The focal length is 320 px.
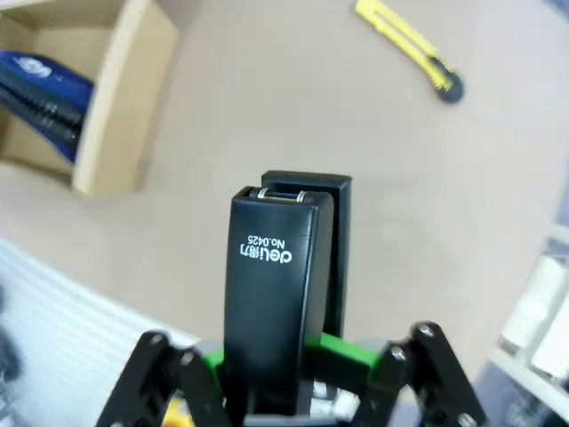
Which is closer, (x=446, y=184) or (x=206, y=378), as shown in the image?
(x=206, y=378)

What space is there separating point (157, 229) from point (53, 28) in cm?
31.2

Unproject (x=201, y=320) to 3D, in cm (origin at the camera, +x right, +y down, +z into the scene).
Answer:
(-9.1, 11.1, 33.3)

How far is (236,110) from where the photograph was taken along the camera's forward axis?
11.89 inches

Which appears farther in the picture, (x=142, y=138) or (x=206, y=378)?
(x=142, y=138)

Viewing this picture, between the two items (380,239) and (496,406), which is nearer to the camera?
(380,239)

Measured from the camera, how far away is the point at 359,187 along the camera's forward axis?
311 millimetres

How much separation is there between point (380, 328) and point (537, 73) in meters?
0.377

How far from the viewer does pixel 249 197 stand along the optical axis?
9.4 centimetres

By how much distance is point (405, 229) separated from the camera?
0.315 meters

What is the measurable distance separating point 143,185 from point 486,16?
449 mm

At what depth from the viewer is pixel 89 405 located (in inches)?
20.12

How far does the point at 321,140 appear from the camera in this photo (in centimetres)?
30.5

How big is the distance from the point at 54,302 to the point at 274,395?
577 millimetres

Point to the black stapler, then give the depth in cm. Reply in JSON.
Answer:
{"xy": [276, 294], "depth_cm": 9.1}

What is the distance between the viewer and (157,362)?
0.098 metres

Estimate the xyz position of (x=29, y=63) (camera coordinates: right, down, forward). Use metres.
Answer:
(-0.291, -0.178, 0.251)

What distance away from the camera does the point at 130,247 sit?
0.323 m
